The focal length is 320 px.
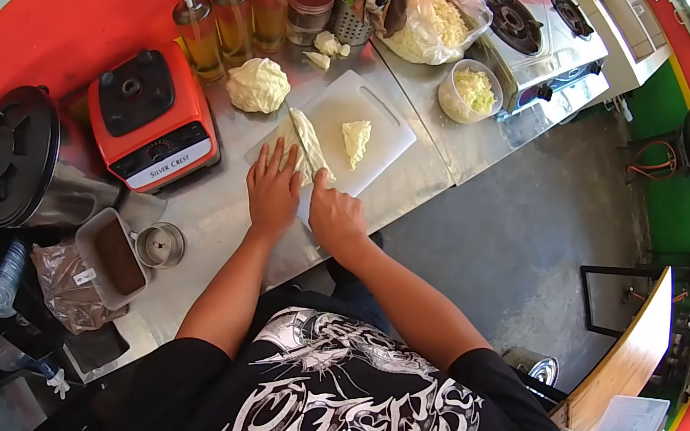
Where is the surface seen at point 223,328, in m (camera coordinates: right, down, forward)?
(-0.157, 0.148, 0.370)

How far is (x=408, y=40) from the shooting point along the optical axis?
606 mm

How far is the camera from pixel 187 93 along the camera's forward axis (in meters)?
0.421

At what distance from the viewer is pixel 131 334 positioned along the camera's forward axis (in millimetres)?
518

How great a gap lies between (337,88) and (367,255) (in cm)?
37.3

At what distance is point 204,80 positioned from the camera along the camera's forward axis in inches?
22.28

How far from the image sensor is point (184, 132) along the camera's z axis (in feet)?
1.419

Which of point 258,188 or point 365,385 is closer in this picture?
point 365,385

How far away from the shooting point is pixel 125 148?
39.4 centimetres

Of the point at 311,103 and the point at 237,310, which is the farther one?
the point at 311,103

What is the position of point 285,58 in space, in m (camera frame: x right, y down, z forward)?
(-0.135, -0.375, 0.670)

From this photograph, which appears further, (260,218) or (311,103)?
(311,103)

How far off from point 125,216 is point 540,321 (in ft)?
6.831

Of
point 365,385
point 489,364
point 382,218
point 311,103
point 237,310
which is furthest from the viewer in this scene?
point 382,218

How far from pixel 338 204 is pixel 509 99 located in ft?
1.733

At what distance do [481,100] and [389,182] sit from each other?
286 mm

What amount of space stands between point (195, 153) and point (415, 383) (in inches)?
18.81

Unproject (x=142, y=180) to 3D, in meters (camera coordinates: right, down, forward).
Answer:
(-0.349, -0.063, 0.463)

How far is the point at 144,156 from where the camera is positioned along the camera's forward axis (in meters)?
0.420

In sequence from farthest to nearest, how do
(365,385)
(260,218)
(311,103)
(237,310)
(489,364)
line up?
(311,103) → (260,218) → (237,310) → (489,364) → (365,385)

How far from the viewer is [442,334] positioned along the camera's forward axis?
37.9cm

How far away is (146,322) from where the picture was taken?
1.720 feet

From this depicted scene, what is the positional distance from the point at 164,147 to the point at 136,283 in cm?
25.2
